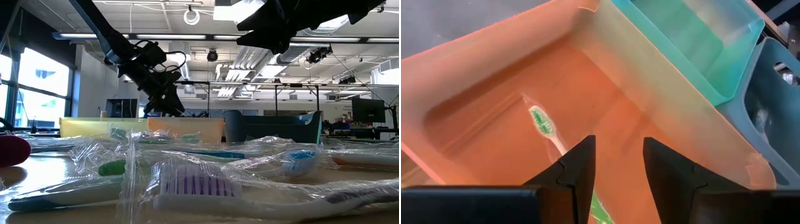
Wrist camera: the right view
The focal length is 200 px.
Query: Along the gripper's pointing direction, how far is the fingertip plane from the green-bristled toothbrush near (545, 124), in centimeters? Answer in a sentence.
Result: The green-bristled toothbrush near (545, 124) lies ahead of the gripper tips, along the gripper axis, by 7.4 cm.
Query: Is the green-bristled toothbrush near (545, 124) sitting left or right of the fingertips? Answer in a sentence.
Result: Relative to the gripper, the green-bristled toothbrush near (545, 124) is on the left.
